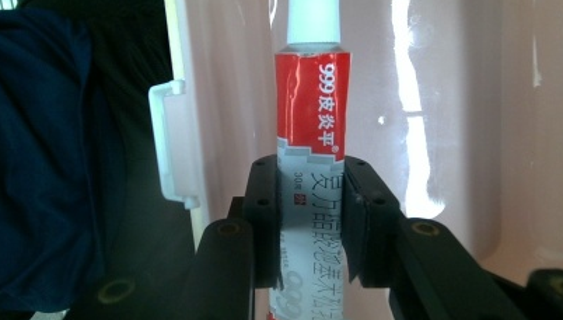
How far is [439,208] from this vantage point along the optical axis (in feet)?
0.671

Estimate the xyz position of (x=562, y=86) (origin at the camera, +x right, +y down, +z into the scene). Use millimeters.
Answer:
(166, -43, 180)

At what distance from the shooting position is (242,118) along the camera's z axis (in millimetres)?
219

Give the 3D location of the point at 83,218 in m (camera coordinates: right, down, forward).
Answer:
(-0.190, 0.056, 0.288)

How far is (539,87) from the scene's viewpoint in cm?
18.3

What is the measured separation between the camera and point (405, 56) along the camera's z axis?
19.5 cm

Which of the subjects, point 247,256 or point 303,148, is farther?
point 303,148

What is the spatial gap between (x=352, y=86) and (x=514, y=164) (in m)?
0.114

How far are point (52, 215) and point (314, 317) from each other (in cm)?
28.7

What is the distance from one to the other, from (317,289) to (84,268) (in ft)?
0.979

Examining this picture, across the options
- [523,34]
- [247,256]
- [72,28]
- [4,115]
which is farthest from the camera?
[72,28]

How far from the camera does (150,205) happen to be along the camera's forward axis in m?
0.310

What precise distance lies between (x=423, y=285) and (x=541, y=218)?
0.196m

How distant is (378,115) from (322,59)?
132 millimetres

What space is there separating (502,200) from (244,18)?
210mm

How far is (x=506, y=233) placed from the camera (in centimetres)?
20.0

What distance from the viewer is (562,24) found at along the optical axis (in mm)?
175

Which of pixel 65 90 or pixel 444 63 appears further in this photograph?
pixel 65 90

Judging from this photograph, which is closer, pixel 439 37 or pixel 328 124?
pixel 328 124

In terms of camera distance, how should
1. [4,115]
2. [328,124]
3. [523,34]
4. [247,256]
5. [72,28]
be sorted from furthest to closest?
1. [72,28]
2. [4,115]
3. [523,34]
4. [328,124]
5. [247,256]

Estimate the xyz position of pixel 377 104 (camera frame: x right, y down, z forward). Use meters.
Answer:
(0.064, -0.037, 0.202)

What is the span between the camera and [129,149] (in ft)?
1.022

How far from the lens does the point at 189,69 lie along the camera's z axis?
0.303 feet
